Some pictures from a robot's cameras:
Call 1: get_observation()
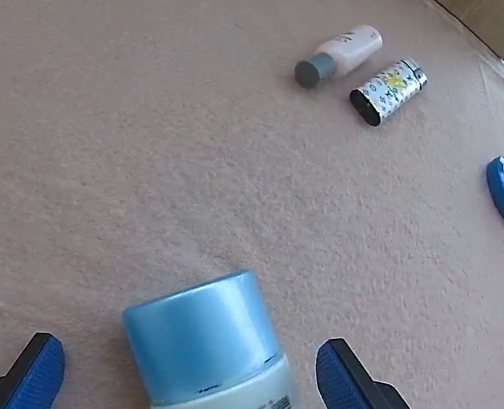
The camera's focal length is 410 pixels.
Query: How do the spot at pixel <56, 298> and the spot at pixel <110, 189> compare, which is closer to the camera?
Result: spot at pixel <56, 298>
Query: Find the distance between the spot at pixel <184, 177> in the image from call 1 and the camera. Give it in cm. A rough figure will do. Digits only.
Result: 15
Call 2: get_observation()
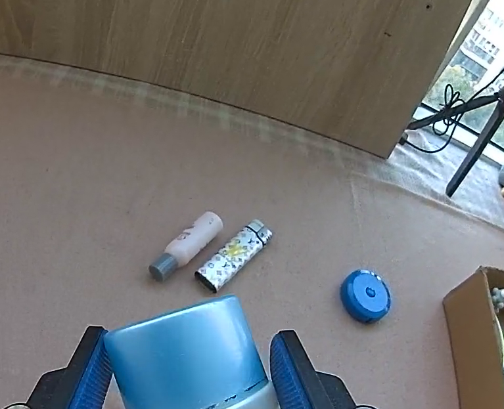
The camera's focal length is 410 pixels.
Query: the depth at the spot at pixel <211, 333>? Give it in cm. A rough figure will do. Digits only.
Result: 10
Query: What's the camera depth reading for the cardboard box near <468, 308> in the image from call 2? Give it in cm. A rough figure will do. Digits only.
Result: 36
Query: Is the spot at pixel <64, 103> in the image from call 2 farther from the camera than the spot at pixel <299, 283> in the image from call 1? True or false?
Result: True.
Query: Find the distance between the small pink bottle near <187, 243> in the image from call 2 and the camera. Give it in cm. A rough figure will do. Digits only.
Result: 30
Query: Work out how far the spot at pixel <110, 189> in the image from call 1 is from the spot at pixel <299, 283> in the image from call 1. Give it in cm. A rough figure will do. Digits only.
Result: 8
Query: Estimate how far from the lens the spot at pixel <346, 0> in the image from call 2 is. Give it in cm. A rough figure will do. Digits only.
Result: 40
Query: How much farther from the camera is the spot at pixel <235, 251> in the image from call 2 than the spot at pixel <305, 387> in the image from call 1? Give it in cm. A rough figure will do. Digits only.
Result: 18
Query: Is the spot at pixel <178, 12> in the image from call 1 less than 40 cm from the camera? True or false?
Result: True.
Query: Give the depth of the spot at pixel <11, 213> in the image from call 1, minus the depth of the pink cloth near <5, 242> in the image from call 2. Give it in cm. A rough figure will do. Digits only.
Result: -15
